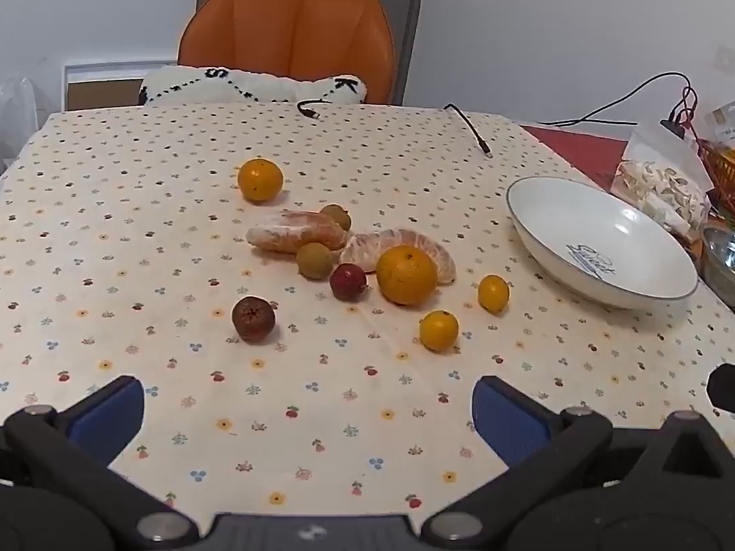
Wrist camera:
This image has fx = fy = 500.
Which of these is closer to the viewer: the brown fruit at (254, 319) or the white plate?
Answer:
The brown fruit.
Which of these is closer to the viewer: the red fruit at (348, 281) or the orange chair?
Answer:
The red fruit.
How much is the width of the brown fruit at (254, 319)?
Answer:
2.6 cm.
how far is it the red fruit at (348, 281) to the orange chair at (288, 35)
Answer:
88.6 cm.
